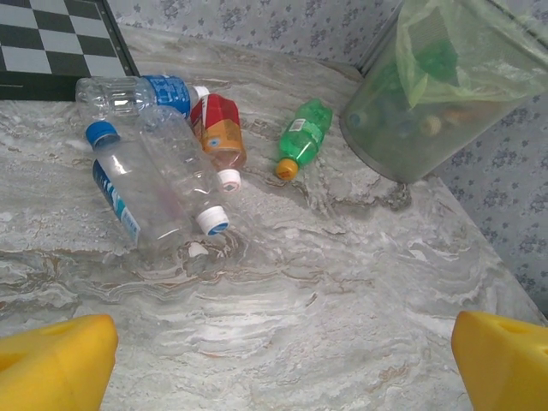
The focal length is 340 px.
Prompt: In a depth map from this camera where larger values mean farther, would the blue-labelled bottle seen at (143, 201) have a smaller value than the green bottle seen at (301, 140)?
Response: Yes

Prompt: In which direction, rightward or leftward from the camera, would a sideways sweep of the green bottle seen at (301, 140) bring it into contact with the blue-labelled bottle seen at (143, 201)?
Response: Leftward

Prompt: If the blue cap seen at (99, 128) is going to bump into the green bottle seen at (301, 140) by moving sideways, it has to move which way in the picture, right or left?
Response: Right

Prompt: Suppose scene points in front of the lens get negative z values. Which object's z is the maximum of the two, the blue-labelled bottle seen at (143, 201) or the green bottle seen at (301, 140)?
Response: The blue-labelled bottle

